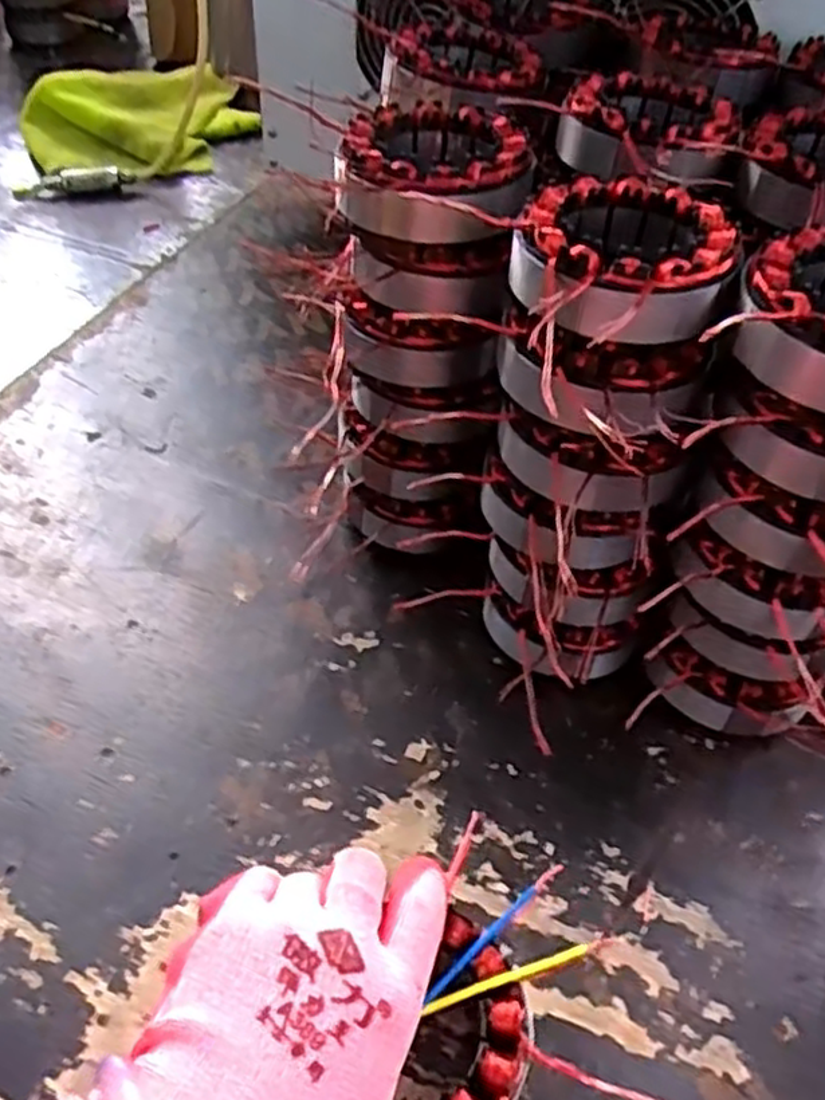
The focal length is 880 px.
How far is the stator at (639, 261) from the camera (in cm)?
34.5
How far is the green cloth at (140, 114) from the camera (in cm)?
86.2
